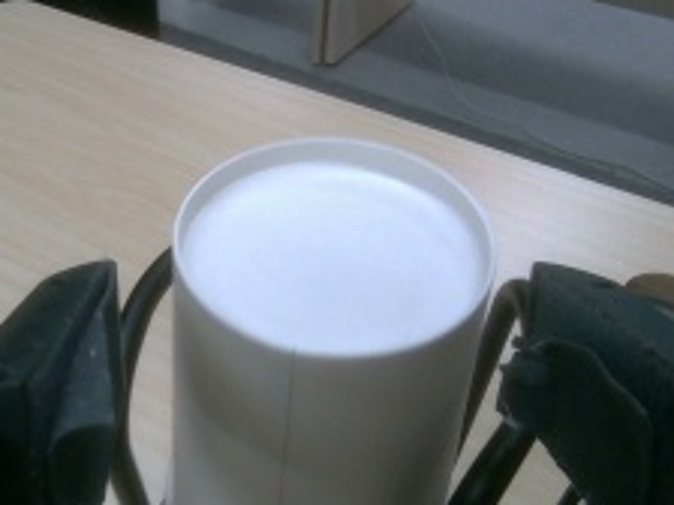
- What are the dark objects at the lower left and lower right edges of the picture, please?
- The gripper's jaws
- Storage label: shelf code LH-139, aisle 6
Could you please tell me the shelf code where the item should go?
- LH-139
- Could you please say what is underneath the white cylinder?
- A light wooden table
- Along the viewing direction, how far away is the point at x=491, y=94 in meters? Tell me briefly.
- Close to 1.83 m.
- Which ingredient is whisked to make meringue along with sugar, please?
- Egg whites
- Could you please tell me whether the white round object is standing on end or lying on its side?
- It is standing on end.
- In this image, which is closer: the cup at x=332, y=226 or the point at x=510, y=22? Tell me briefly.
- The nearer one is the cup at x=332, y=226.
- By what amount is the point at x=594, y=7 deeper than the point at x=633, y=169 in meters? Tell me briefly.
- By about 0.67 m.
